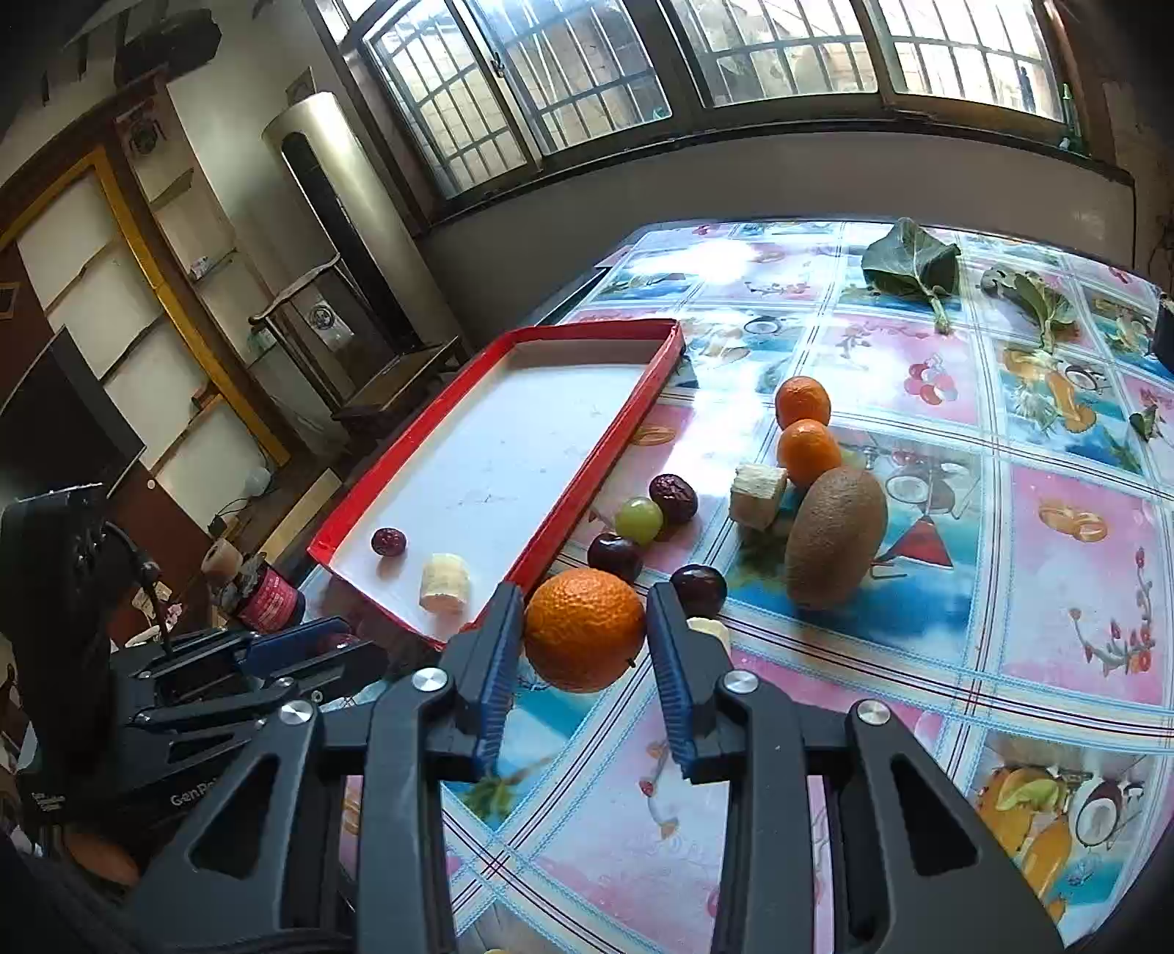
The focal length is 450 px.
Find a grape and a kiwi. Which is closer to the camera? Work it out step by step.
Grape: at (637, 518), depth ≈ 22.2 cm
Kiwi: at (841, 518), depth ≈ 15.1 cm
Comparison: 15.1 < 22.2
Closer to the camera: kiwi
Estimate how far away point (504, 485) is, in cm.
30.5
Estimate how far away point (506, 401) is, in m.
0.390
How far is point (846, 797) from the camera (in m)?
0.052
